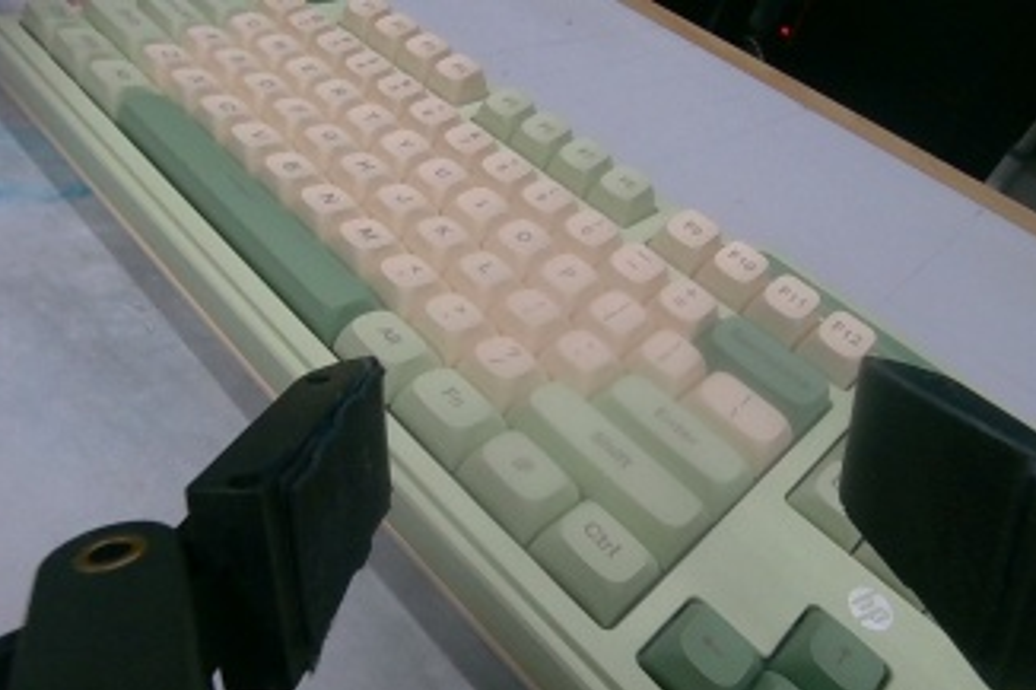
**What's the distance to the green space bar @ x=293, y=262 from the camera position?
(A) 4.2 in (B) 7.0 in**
B

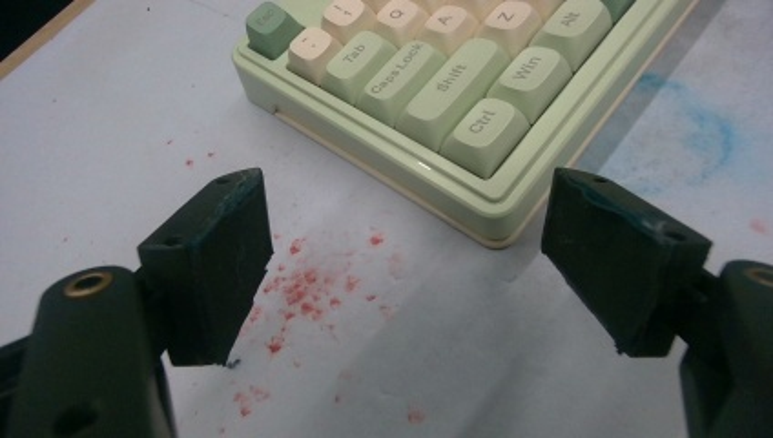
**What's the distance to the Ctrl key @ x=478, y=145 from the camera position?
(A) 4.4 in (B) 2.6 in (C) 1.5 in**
A

